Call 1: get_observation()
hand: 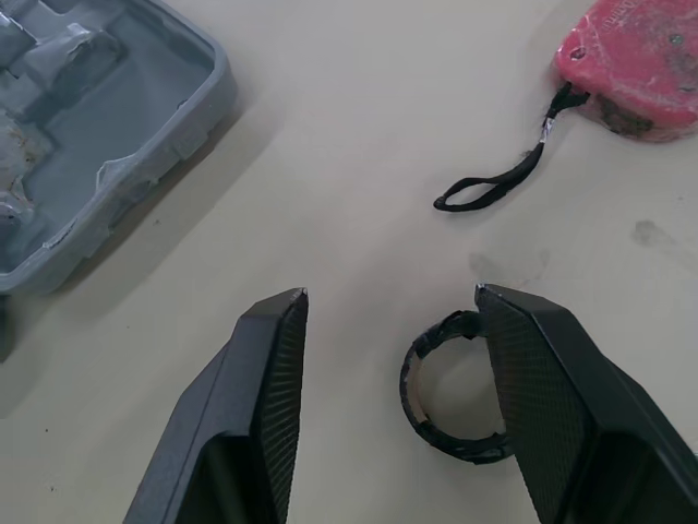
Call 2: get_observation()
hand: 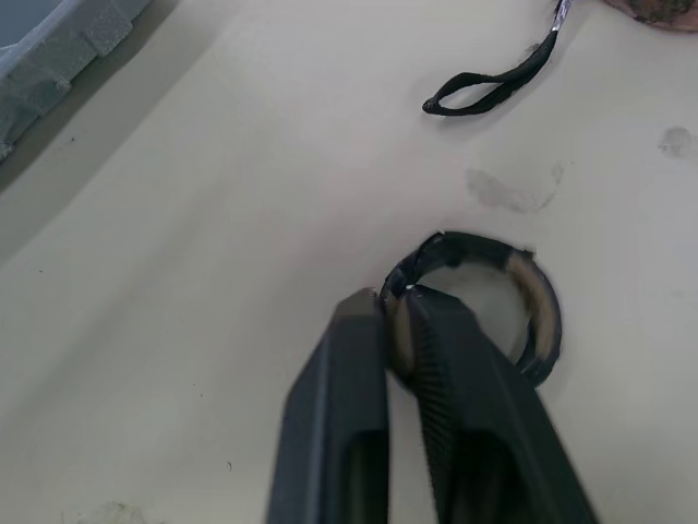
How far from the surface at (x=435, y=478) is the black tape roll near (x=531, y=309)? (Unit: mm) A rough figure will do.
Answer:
The direct distance between the black tape roll near (x=531, y=309) and the surface at (x=435, y=478) works out to 46mm.
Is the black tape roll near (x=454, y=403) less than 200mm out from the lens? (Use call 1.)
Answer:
yep
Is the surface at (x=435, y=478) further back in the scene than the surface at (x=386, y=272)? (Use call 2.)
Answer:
nope
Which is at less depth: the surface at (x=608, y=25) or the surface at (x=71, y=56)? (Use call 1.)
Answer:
Between the surface at (x=608, y=25) and the surface at (x=71, y=56), the lens is nearest to the surface at (x=608, y=25).
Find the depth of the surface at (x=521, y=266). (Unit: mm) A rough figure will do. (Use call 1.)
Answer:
From the lens, the surface at (x=521, y=266) is about 138mm away.
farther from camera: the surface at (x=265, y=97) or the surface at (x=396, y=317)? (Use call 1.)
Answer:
Between the surface at (x=265, y=97) and the surface at (x=396, y=317), the more distant from the lens is the surface at (x=265, y=97).
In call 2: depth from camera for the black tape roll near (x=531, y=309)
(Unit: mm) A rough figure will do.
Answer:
The range from the camera to the black tape roll near (x=531, y=309) is 98mm.
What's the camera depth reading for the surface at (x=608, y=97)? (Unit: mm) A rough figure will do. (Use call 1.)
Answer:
Along the camera's viewing axis, the surface at (x=608, y=97) is 136mm out.
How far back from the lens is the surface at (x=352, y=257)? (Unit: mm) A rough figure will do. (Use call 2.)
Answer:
From the look of it, the surface at (x=352, y=257) is 113mm from the camera.
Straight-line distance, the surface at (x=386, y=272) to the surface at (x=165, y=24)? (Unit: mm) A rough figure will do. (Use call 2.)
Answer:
The direct distance between the surface at (x=386, y=272) and the surface at (x=165, y=24) works out to 112mm.
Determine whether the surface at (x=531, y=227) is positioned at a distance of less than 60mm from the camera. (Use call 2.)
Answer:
nope
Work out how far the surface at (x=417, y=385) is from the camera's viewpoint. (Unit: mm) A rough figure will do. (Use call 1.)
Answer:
Seen from the camera, the surface at (x=417, y=385) lies at a depth of 119mm.
